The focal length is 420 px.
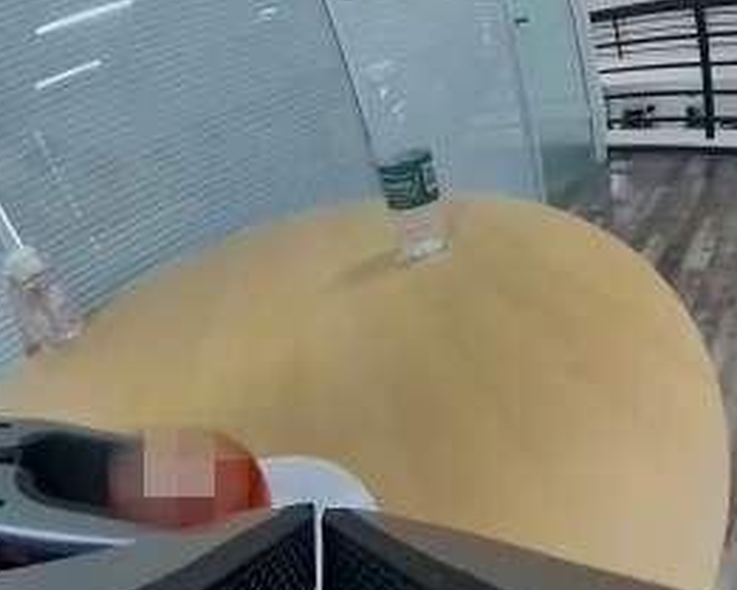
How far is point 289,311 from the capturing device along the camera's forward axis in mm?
502

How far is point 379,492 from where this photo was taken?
254 millimetres

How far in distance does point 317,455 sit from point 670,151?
10.514ft

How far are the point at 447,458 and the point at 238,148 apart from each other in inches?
40.81

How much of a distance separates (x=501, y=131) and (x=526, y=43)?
538 mm

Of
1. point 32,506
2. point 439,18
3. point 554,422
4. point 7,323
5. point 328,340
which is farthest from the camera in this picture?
point 439,18

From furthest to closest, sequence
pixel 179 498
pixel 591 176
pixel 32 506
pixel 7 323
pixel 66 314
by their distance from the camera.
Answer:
1. pixel 591 176
2. pixel 7 323
3. pixel 66 314
4. pixel 179 498
5. pixel 32 506

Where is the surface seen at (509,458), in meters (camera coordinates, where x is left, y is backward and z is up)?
(-0.088, -0.250, -0.100)

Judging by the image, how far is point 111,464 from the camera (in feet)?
0.63

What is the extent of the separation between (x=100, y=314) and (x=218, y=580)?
821 mm

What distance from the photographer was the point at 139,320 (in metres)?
0.63

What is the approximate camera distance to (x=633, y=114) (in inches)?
105.56

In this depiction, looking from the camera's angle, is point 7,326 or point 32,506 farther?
point 7,326

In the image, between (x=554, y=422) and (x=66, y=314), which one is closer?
(x=554, y=422)

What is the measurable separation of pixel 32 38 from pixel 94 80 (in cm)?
17.3

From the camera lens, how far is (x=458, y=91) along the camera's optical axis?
5.349ft

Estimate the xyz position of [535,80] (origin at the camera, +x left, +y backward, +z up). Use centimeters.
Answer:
(-87.2, -201.5, 109.5)

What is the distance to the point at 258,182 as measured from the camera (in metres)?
1.14

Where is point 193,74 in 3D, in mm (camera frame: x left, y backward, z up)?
(434, -952, 564)

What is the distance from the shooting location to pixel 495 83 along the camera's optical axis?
5.861 feet

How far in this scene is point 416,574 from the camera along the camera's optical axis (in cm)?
7.0

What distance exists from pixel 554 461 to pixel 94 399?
1.622 feet

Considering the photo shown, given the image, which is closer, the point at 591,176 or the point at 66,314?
the point at 66,314
